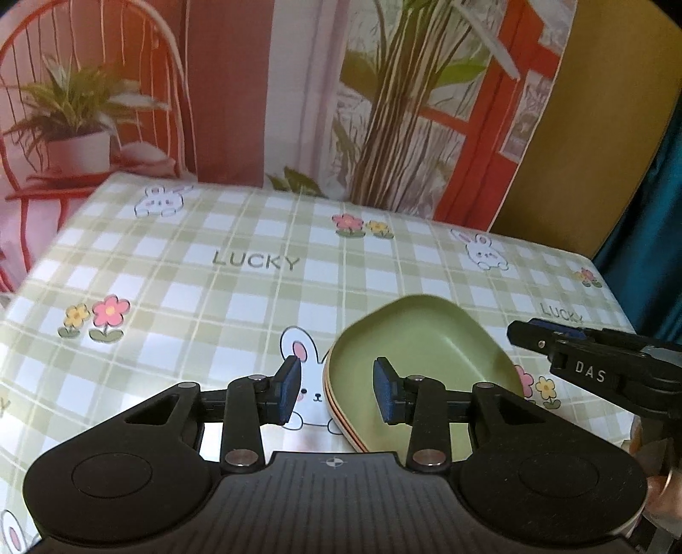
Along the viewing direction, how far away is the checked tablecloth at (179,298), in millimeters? 285 millimeters
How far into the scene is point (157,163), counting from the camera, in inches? 17.4 inches
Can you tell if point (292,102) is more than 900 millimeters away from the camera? no
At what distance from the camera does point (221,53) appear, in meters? 0.308 meters
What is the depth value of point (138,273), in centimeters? 29.5 centimeters
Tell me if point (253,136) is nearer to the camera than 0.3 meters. no
